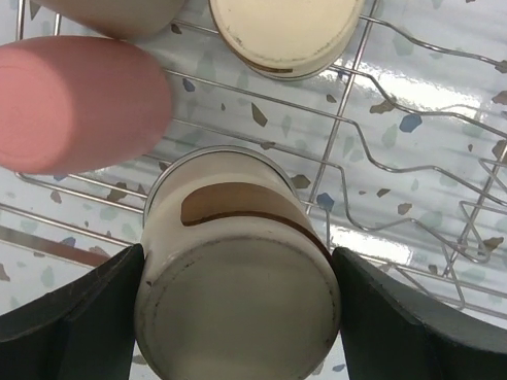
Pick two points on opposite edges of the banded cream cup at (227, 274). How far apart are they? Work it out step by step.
Real span ≈ 5.6 cm
Edges: (145, 267), (337, 285)
Span in pixels = √((337 - 145)² + (285 - 267)²) = 193 px
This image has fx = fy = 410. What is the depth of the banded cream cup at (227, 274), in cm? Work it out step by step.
Depth = focal length × real span / span in pixels = 410 × 5.6 / 193 = 11.9 cm
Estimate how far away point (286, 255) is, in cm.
11.3
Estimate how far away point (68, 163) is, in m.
0.18
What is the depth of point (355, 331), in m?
0.12
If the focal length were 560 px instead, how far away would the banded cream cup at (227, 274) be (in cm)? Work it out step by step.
Depth = focal length × real span / span in pixels = 560 × 5.6 / 193 = 16.2 cm
